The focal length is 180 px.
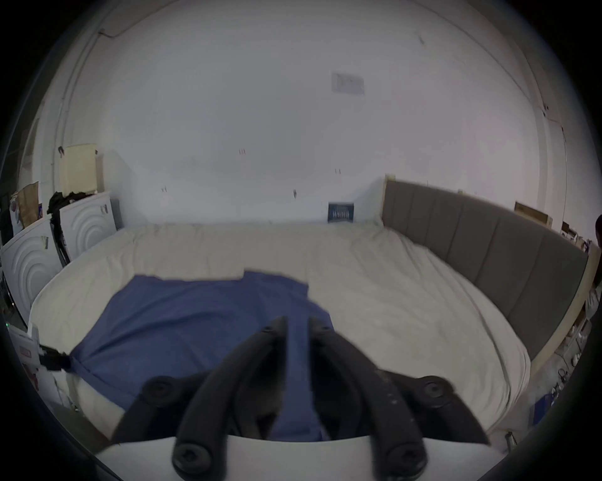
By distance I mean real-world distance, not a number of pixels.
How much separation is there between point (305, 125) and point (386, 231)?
2.609 feet

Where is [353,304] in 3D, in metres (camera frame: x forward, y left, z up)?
(0.418, -0.131, -0.161)

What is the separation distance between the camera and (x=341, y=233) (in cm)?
89.0

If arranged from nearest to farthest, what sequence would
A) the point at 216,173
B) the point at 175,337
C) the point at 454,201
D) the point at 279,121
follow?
the point at 175,337, the point at 454,201, the point at 279,121, the point at 216,173

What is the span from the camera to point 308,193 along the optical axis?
3.666 feet

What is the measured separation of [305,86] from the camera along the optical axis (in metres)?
0.848

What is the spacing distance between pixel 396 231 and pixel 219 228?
99.8cm

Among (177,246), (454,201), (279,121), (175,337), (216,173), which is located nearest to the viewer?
(175,337)

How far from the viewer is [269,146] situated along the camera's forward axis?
991mm

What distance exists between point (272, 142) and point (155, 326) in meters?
1.078

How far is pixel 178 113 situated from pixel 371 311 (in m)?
1.554

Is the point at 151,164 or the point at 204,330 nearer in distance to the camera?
the point at 204,330

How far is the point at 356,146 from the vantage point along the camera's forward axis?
39.80 inches

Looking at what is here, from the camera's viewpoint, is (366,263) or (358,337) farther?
(366,263)

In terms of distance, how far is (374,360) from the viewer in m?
0.273

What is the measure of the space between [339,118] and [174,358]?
4.351 feet

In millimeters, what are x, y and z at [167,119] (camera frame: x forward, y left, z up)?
(838, 966, 875)

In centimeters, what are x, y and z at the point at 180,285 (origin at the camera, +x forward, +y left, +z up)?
(45.3, 36.8, -13.7)

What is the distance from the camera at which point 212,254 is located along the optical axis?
0.656m

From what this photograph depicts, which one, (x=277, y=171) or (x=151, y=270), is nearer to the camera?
(x=151, y=270)

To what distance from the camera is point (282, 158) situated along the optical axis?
3.368ft

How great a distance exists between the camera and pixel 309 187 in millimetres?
1104
